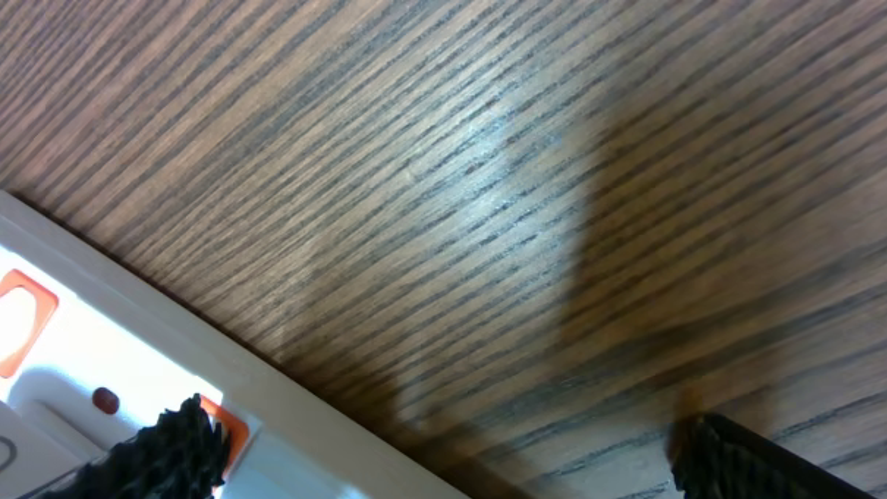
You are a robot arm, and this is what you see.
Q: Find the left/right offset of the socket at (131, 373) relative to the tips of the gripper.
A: It comes to 74 mm to the left.
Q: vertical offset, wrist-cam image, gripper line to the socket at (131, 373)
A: That's 5 mm up, gripper frame.
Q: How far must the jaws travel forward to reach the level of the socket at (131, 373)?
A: It's 13 mm.
